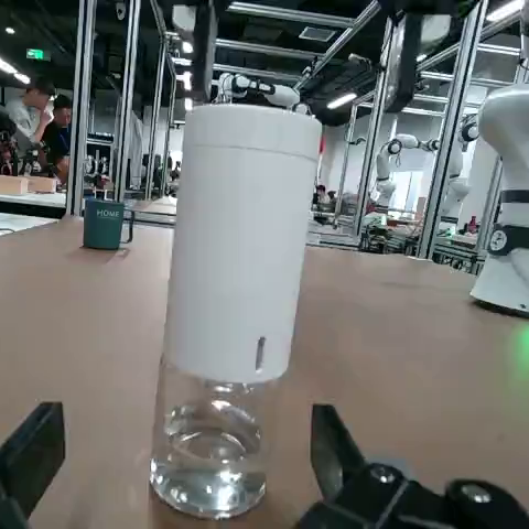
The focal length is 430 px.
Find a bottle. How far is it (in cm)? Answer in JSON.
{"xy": [251, 157], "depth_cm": 15.8}
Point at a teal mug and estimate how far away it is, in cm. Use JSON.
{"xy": [103, 215], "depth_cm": 85.5}
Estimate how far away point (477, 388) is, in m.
0.388
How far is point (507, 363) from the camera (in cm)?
46.8
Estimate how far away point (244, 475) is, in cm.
19.3
